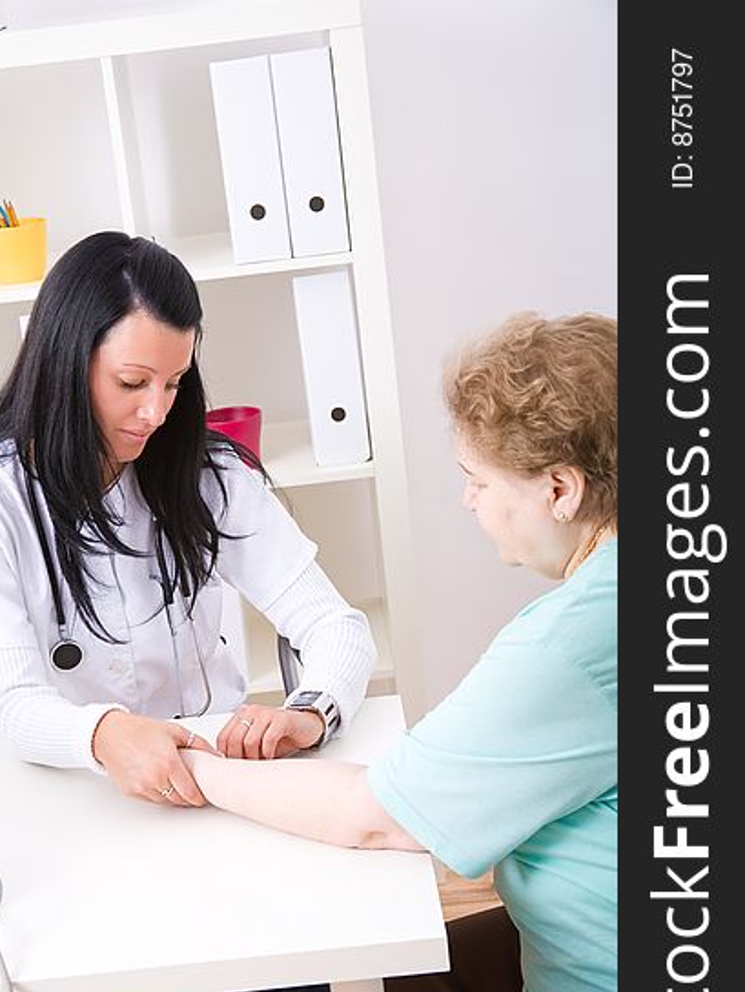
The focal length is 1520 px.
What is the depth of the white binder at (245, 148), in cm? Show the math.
Edges: (239, 58), (265, 263)
True span ≈ 31.6 cm
Apparent span = sqrt((265 - 239)^2 + (263 - 58)^2) = 207 px
Depth = focal length * true span / apparent span = 1520 * 31.6 / 207 = 232.0 cm
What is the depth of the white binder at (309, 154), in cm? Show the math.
Edges: (298, 50), (322, 256)
True span ≈ 31.6 cm
Apparent span = sqrt((322 - 298)^2 + (256 - 50)^2) = 207 px
Depth = focal length * true span / apparent span = 1520 * 31.6 / 207 = 232.0 cm
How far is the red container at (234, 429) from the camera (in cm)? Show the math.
Edges: (207, 424), (262, 424)
True span ≈ 8.8 cm
Apparent span = 262 - 207 = 55 px
Depth = focal length * true span / apparent span = 1520 * 8.8 / 55 = 243.2 cm
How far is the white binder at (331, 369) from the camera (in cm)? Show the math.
Edges: (320, 272), (345, 466)
True span ≈ 31.1 cm
Apparent span = sqrt((345 - 320)^2 + (466 - 272)^2) = 196 px
Depth = focal length * true span / apparent span = 1520 * 31.1 / 196 = 241.2 cm
